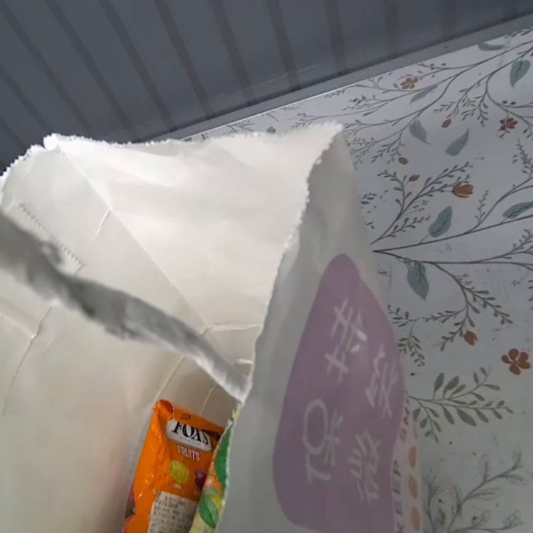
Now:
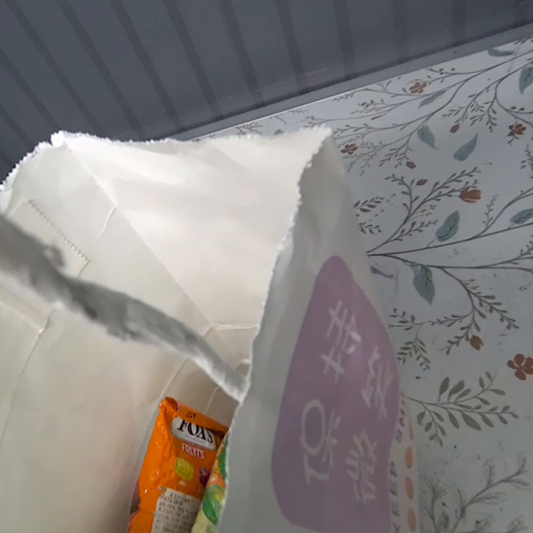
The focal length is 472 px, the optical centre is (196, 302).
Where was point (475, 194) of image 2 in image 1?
[468, 189]
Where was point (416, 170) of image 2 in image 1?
[408, 166]
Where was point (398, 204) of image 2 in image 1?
[391, 201]
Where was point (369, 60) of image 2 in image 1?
[360, 56]
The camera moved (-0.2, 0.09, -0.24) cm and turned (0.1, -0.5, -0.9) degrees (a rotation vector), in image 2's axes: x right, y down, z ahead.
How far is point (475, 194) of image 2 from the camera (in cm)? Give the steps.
Match in image 1: (468, 189)
Lens distortion: small, but non-square pixels can throw off triangulation
Depth by eye ≈ 40.1 cm
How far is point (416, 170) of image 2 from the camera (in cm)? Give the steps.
Match in image 1: (408, 166)
Lens distortion: small, but non-square pixels can throw off triangulation
Depth by eye ≈ 43.7 cm
